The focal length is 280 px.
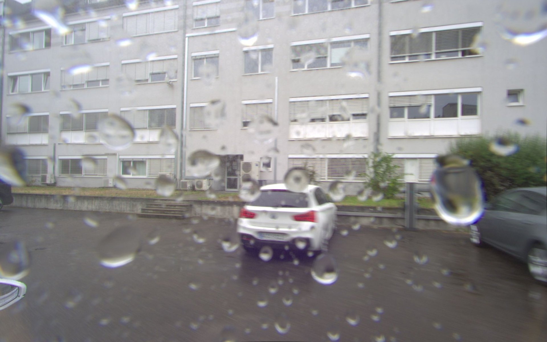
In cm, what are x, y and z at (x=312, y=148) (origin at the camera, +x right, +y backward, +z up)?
(212, -1544, 145)

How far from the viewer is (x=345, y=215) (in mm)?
9624

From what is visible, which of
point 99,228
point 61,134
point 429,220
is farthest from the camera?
point 61,134

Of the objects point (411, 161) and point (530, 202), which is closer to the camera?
point (530, 202)

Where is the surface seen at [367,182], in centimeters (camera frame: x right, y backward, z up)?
(442, -1313, -30)

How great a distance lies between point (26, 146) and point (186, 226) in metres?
20.2

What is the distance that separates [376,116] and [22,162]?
25405mm

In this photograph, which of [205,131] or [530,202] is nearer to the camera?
[530,202]

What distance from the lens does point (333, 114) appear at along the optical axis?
15.2 metres

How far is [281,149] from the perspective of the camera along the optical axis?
52.1 feet

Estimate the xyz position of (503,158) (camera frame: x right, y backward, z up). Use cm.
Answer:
(749, -912, 55)

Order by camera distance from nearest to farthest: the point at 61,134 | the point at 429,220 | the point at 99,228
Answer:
the point at 99,228 → the point at 429,220 → the point at 61,134

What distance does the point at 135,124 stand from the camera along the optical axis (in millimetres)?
18601

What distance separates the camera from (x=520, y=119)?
13.0m

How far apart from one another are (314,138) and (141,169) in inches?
459

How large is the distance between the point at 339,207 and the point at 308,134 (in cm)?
684

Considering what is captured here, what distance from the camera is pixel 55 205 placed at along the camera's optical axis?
13003 mm

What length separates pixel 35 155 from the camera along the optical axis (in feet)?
68.1

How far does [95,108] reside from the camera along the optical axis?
19.4 meters

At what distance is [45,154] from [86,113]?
4.63 meters

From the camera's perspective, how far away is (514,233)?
17.0 ft

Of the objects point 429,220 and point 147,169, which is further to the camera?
point 147,169

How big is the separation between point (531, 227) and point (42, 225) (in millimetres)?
12079
